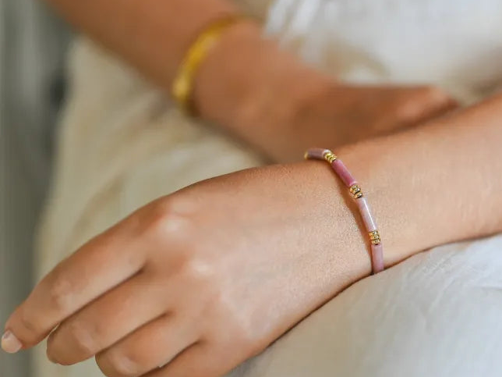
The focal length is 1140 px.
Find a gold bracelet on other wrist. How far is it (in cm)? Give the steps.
Location: (198, 58)
Edge pixels: (174, 100), (231, 14)
Size in pixels = sqrt((231 - 174)^2 + (100 - 14)^2) = 103 px
Physical size: about 5.0 cm
Depth = focal length * physical size / size in pixels = 1140 * 5.0 / 103 = 55.3 cm
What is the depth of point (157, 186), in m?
0.513
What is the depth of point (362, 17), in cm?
56.0
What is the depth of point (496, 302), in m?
0.418
